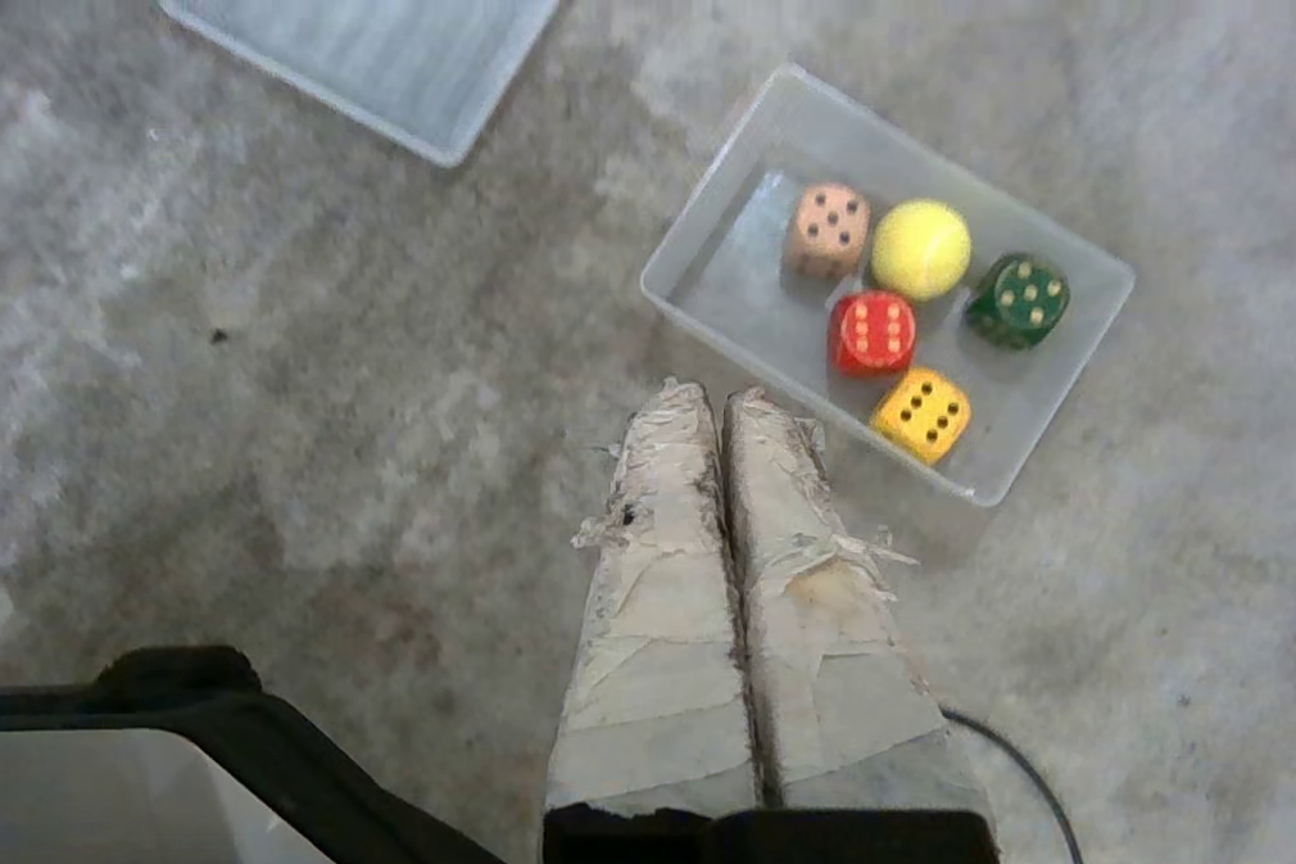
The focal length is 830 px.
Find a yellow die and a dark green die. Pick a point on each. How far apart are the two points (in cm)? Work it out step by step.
Yellow die: at (921, 412), depth ≈ 52.2 cm
Dark green die: at (1018, 301), depth ≈ 52.3 cm
Gap in the image plane ≈ 9.5 cm
Depth gap = 52.3 - 52.2 = 0.1 cm
Straight-line distance = sqrt(gap in the image plane^2 + depth gap^2) = sqrt(9.5^2 + 0.1^2) = 9.5 cm
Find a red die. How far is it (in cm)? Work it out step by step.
Position in the image: (874, 334)
Opposite edges: (872, 289), (872, 378)
Apparent span = 378 - 289 = 89 px
Physical span ≈ 5.7 cm
Distance = focal length * physical span / apparent span = 830 * 5.7 / 89 = 53.2 cm
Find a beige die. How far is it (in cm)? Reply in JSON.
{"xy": [825, 229], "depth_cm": 53.5}
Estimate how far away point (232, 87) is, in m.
0.617
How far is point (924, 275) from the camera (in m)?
0.527
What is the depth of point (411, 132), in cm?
60.5
